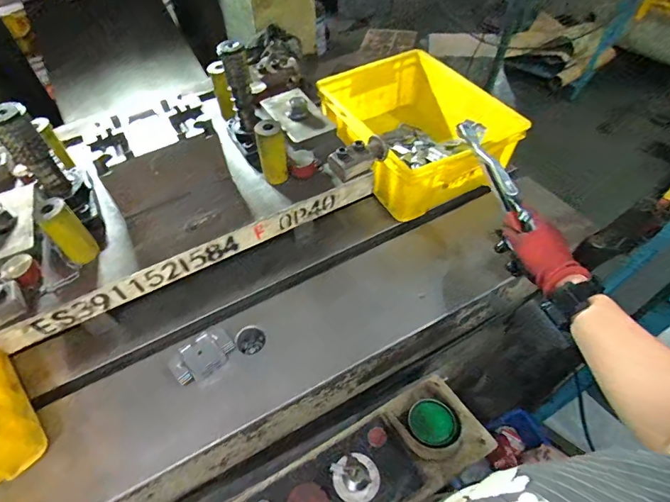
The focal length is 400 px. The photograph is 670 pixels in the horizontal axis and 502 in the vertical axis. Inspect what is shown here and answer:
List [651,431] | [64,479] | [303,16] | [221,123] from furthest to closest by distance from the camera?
[303,16], [221,123], [64,479], [651,431]

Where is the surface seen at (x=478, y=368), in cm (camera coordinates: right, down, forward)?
(53.5, 44.4, 154.4)

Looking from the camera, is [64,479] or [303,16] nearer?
[64,479]

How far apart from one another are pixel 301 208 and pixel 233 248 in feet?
0.41

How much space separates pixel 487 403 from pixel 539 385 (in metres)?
0.21

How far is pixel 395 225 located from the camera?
0.74 m

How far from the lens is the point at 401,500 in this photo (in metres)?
0.58

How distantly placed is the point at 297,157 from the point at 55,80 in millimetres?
977

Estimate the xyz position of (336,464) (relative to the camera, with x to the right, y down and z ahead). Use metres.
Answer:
(0.000, 0.325, 0.607)

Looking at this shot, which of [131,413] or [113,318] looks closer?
[131,413]

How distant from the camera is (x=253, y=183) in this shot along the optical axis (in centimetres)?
64.9

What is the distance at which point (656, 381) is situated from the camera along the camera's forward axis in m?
0.42

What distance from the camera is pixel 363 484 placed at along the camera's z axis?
58.9 cm

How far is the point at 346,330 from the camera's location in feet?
2.07

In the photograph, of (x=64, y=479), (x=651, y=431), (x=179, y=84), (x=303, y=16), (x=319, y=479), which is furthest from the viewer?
(x=179, y=84)

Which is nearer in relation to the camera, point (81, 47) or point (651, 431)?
point (651, 431)

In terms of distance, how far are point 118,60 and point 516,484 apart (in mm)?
1380

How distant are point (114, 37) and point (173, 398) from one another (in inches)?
43.04

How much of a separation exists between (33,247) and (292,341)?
0.40 m

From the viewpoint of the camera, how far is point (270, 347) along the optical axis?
0.61 metres

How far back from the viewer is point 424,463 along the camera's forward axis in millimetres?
614

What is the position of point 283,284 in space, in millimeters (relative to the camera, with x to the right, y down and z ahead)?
(-91, 58, 680)

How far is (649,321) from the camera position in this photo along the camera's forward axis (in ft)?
2.58
